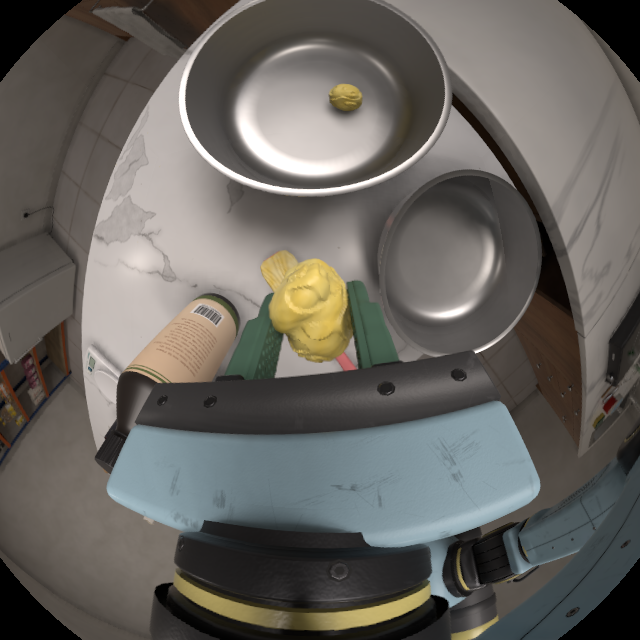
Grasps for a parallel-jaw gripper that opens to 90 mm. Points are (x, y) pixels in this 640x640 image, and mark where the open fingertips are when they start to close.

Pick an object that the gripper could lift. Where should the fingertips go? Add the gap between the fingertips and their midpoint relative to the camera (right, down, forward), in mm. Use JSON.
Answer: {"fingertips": [[319, 96], [370, 105]], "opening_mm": 61, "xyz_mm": [30, -258, 197]}

